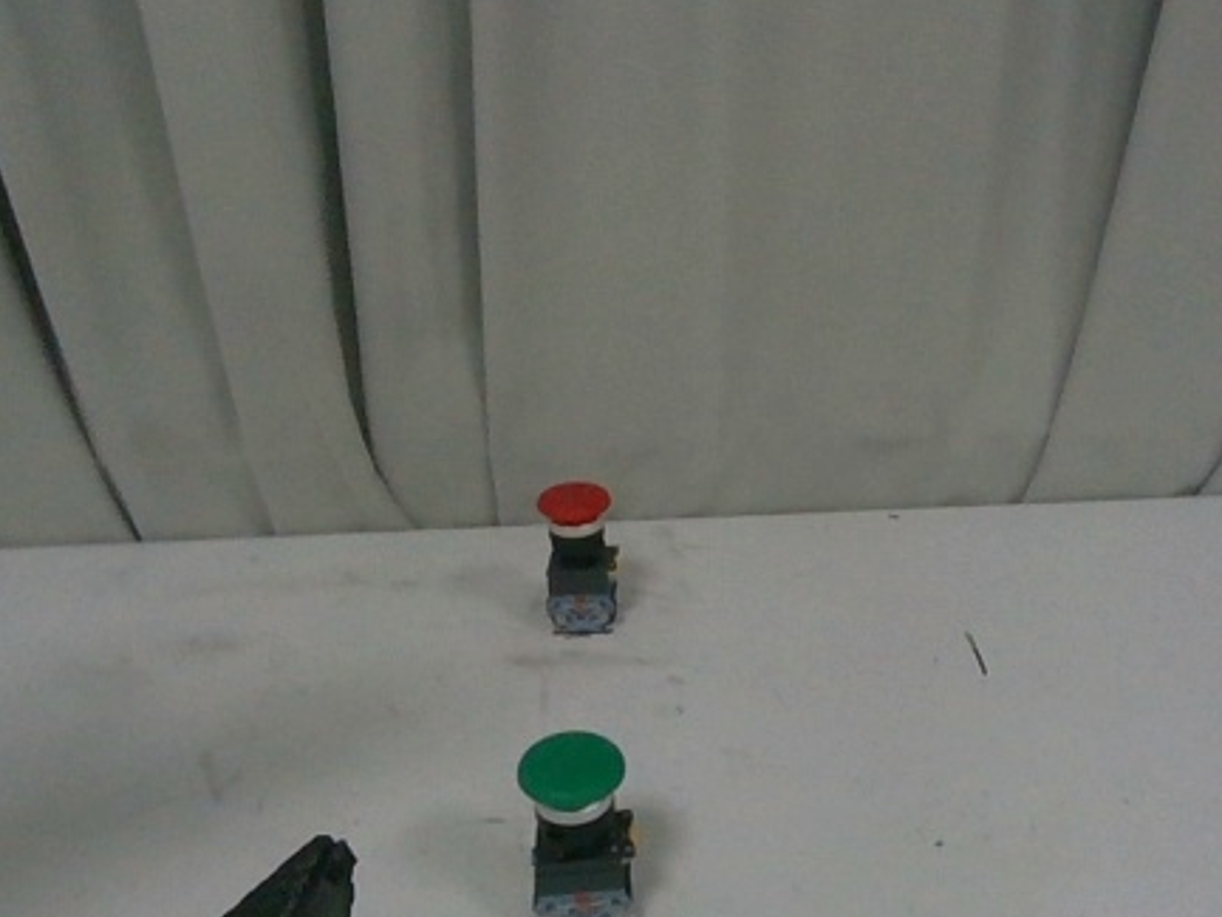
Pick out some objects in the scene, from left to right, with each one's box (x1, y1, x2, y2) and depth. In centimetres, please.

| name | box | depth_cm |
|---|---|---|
| green push button | [518, 730, 625, 824] | 38.8 |
| red push button | [537, 481, 611, 529] | 57.6 |

